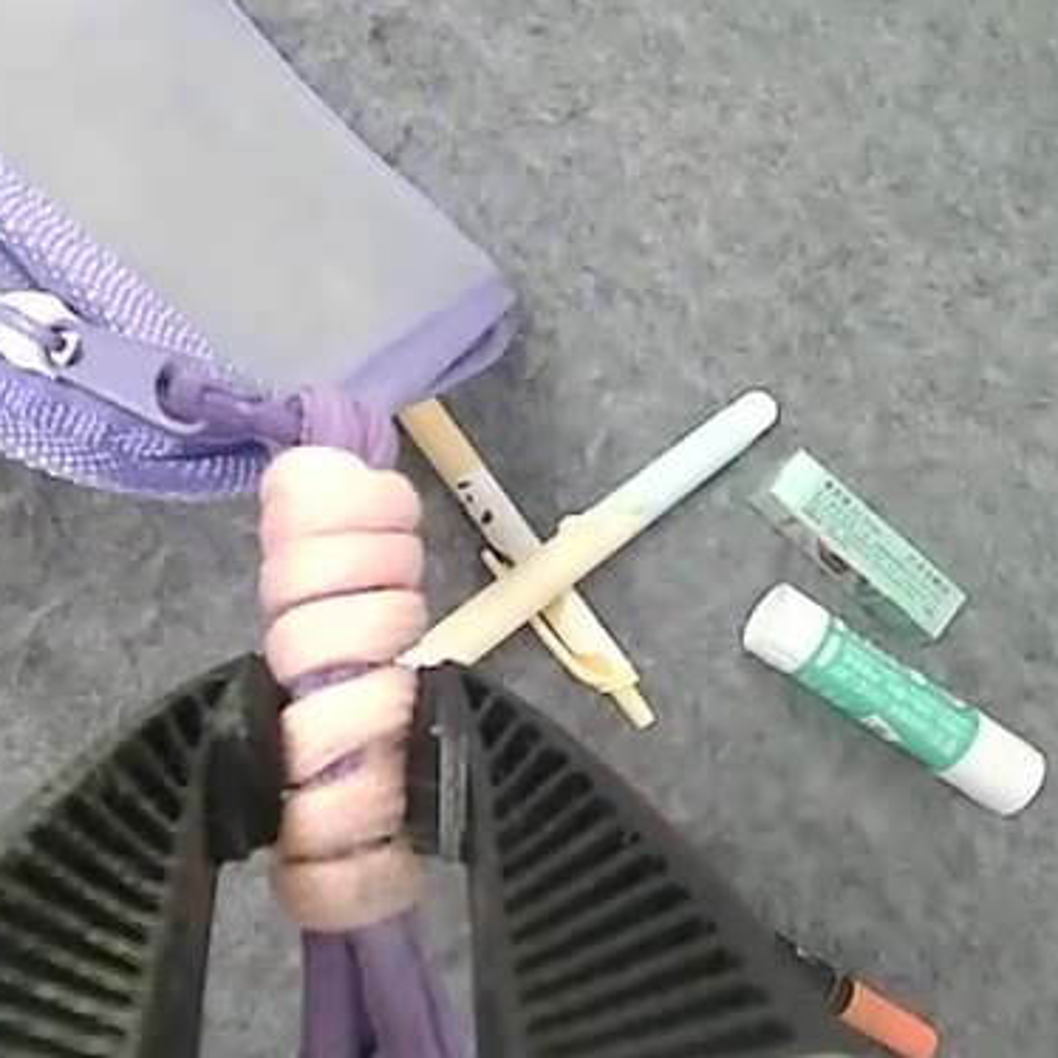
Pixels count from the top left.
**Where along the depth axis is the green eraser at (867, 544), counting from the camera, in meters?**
~0.337 meters.

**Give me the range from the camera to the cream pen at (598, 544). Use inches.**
~12.7 inches.

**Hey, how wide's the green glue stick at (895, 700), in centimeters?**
~1.9 centimeters.

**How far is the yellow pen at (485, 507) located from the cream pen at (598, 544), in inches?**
~1.2 inches.

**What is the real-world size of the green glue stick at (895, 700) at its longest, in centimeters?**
~8.4 centimeters.

